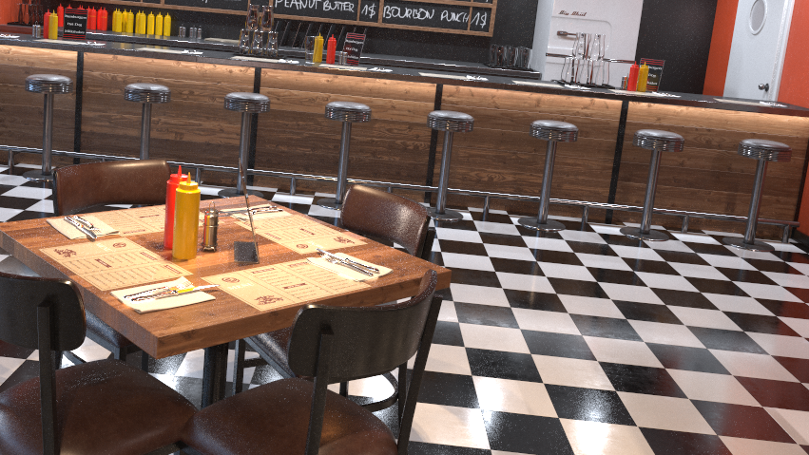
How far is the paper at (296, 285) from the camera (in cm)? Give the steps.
Edge pixels: (205, 277), (367, 285)
True size: about 42.4 cm
Apparent size = sqrt((367 - 205)^2 + (285 - 277)^2) = 162 px
Focal length: about 840 px
Distance = focal length * true size / apparent size = 840 * 42.4 / 162 = 219.9 cm
